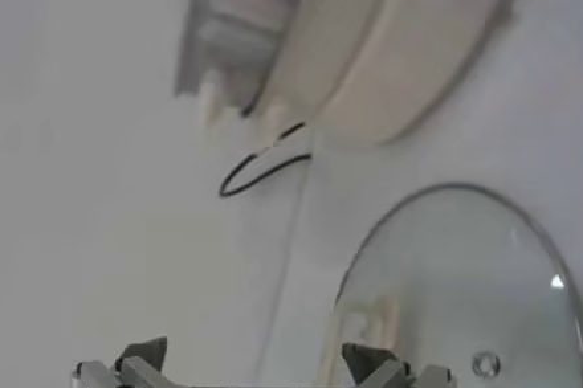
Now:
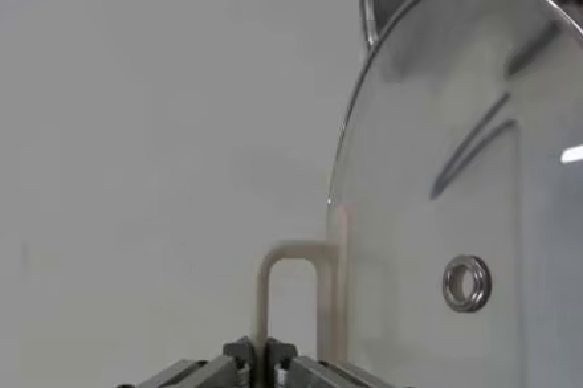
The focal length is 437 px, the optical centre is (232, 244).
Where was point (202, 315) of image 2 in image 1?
[5, 256]
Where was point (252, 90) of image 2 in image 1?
[98, 72]
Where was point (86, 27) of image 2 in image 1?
out of view
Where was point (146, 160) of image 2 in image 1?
out of view
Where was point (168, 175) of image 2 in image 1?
[3, 125]
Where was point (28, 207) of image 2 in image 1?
out of view
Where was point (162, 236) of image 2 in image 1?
out of view
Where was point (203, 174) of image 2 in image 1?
[36, 132]
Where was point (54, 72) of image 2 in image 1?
out of view
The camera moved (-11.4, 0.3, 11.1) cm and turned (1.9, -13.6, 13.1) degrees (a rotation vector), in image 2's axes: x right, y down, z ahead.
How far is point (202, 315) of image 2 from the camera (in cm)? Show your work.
In image 1: (5, 256)
Lens distortion: small
With the camera's turn undone = (5, 256) rotated by (-1.9, 13.6, -13.1) degrees = (132, 305)
Shift in x = 132 - 202 = -70 px
Pixels from centre = 132 - 232 = -100 px
Depth = (focal length * move right - pixels from centre * move ahead) / shift = (437 * (-11.4) - (-100) * 11.1) / (-70) = (-4981.8 - (-1110)) / (-70) = -3871.8 / (-70) = 55.3 cm
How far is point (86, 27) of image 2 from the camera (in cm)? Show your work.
In image 1: out of view, so can't triangulate
Estimated depth ≈ 57.7 cm
